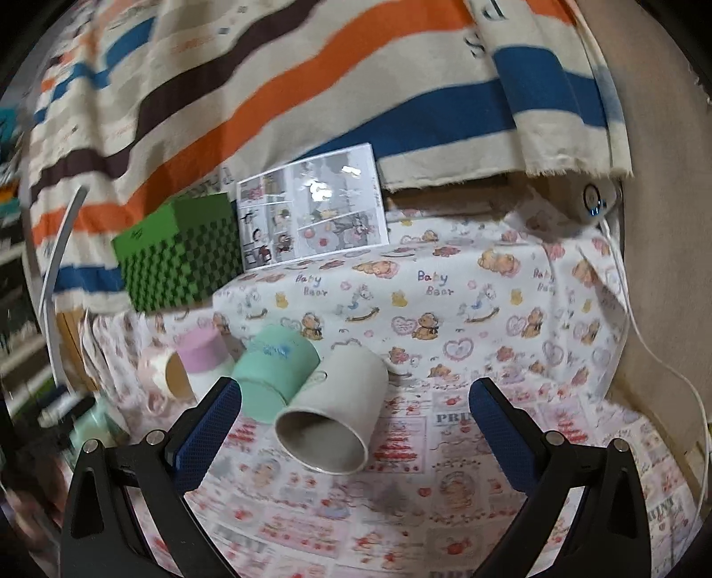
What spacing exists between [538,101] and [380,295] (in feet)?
0.82

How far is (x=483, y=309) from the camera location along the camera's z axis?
276mm

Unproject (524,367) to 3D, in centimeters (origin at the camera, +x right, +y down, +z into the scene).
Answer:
(21.4, 8.6, 29.3)

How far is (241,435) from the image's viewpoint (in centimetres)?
27.5

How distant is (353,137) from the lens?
0.36 meters

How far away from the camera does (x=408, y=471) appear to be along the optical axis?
0.20 meters

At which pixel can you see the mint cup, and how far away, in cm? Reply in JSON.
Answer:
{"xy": [273, 371], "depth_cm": 26.7}

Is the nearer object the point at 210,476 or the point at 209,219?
the point at 210,476

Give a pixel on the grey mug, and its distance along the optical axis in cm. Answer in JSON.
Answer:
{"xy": [333, 411], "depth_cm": 19.1}

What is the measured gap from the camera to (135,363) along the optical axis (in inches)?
17.16

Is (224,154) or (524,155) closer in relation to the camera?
(524,155)

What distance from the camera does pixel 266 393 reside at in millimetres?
261

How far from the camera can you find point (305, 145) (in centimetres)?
37.8

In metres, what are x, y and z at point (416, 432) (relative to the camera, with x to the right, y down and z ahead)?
(0.060, 0.132, 0.245)

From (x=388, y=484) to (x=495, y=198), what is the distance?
1.273ft

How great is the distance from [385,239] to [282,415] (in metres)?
0.27

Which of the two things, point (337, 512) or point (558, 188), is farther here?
point (558, 188)

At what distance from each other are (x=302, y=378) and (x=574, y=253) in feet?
1.11

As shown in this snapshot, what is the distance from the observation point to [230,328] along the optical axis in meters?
0.34
